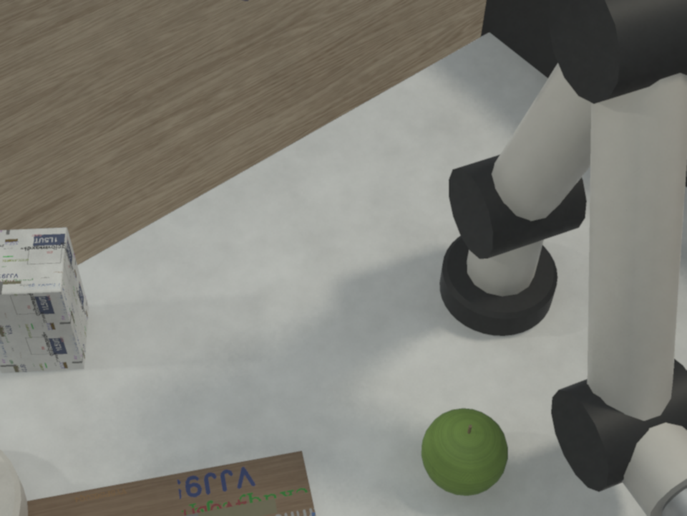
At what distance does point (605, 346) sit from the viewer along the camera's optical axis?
791 mm

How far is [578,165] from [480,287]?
21.8 cm

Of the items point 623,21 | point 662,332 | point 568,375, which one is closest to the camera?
point 623,21

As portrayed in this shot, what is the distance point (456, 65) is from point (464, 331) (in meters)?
0.343

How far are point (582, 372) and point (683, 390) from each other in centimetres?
17.8

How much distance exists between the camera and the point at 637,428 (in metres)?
0.810

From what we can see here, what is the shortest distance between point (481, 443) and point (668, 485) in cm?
15.2

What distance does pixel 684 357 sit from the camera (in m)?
1.008

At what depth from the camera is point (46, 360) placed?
971 millimetres

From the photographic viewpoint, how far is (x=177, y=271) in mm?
1052

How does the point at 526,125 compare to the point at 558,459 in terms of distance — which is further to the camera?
the point at 558,459

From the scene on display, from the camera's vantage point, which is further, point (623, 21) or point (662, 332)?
point (662, 332)

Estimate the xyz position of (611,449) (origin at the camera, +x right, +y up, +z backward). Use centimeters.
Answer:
(18.9, -13.5, -80.4)

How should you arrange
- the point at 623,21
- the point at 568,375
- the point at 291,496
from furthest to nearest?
1. the point at 568,375
2. the point at 291,496
3. the point at 623,21

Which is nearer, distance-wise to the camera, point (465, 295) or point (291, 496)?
point (291, 496)

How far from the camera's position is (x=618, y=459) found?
2.649 ft

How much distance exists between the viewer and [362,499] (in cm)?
91.9

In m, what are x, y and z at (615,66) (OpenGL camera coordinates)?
(0.156, 0.110, -0.654)

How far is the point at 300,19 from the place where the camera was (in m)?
2.664

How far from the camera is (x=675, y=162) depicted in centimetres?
71.1

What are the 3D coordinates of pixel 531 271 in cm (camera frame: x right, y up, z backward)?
(16.3, -1.2, -98.9)

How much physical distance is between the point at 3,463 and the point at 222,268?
27.2 cm

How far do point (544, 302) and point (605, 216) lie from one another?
26.9 centimetres
